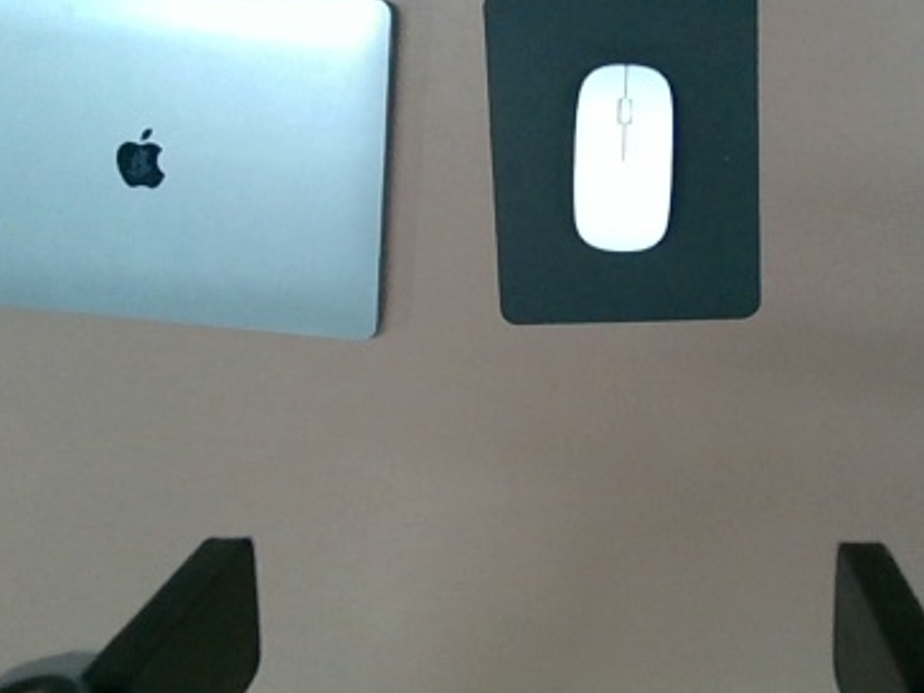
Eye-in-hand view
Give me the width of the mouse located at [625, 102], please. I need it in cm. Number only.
5.9

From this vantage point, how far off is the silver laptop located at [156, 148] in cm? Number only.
60.2

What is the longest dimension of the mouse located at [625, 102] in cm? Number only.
11.1

